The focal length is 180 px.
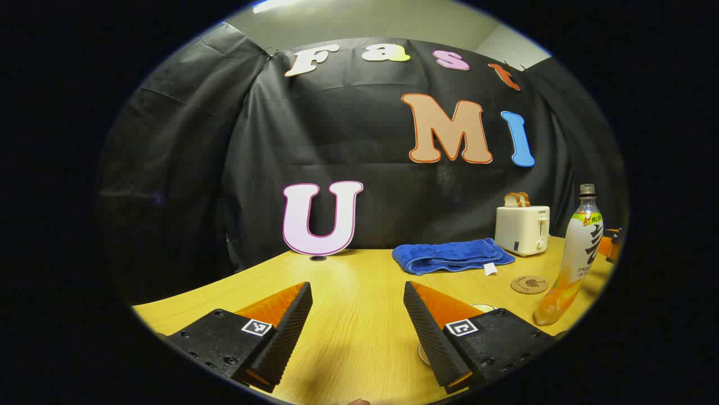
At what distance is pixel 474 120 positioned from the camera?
1.855 ft

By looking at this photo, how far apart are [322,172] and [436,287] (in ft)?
1.964

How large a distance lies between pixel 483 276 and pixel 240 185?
889 mm

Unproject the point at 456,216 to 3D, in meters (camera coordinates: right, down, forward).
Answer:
(0.385, 0.051, 0.641)

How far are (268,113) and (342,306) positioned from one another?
0.889 m

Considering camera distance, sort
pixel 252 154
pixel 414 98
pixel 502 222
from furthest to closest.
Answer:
pixel 252 154
pixel 414 98
pixel 502 222

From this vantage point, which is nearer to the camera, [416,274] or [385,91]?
[416,274]

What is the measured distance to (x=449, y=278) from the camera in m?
0.354

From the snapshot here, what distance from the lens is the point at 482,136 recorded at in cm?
57.3

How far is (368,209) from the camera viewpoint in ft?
2.239

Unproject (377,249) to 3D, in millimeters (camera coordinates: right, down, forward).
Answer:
(68, 199, 690)

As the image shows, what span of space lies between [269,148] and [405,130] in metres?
0.562

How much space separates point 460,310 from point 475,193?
26.69 inches

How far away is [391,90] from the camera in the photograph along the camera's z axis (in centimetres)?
60.2

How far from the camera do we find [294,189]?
2.266 ft

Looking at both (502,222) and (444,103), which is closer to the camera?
(502,222)

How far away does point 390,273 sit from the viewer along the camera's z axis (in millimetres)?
424

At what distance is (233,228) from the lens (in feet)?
2.031

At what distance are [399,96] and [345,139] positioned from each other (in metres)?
0.308

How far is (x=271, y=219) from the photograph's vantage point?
66.4cm

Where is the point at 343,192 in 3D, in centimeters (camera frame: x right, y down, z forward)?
(-6.2, -5.3, 67.8)

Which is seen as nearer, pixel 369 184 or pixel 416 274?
pixel 416 274

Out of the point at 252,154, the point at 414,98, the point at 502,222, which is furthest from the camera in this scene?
the point at 252,154
